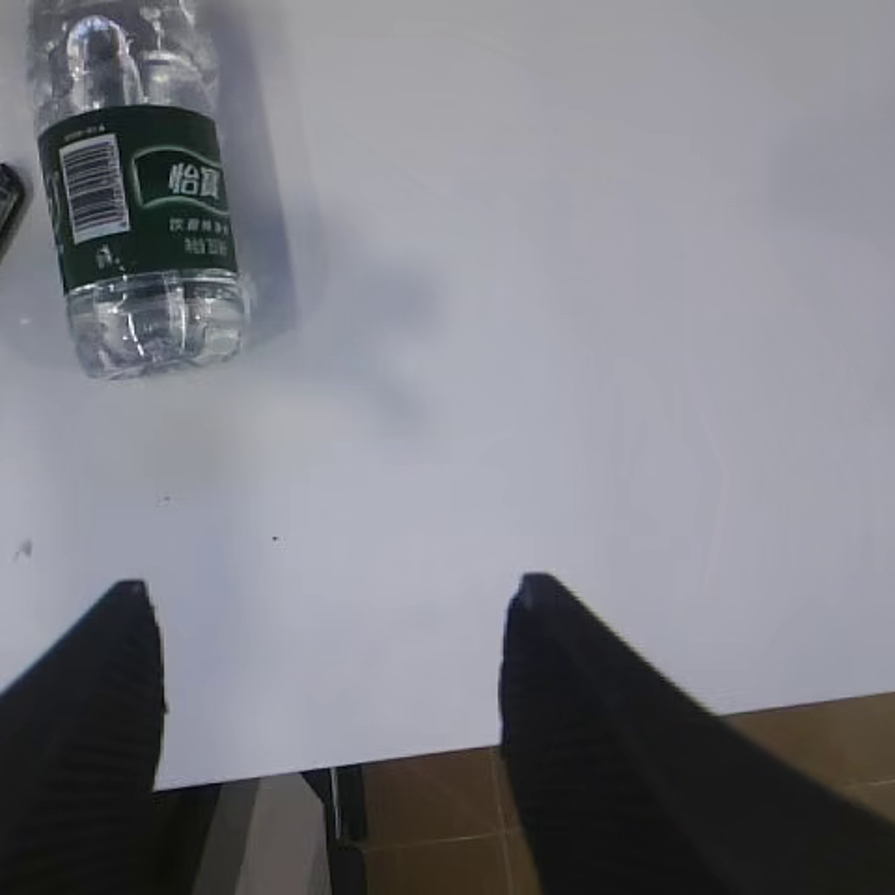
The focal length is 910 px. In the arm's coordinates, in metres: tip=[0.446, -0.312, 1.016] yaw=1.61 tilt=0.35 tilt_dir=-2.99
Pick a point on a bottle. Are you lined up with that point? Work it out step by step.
Bottle: at (122, 69)
Spot straight below the gripper: (338, 429)
Gap right in the picture ≈ -0.069 m
Gap up in the picture ≈ 0.121 m
Picture right, in the arm's axes = (cos(yaw), sin(yaw)) = (cos(1.61), sin(1.61)) = (-0.039, 0.999)
Picture up, in the arm's axes = (-sin(yaw), cos(yaw)) = (-0.999, -0.039)
Move = gap right · picture right + gap up · picture up = -0.069 · (-0.039, 0.999) + 0.121 · (-0.999, -0.039) = (-0.118, -0.074) m
New position = tip + move = (0.446, -0.312) + (-0.118, -0.074) = (0.328, -0.386) m
Distance to move = √((-0.118)² + (-0.074)²) = 0.139 m
Lined up (within 0.02 m)? 0.139 ≥ 0.02, so no
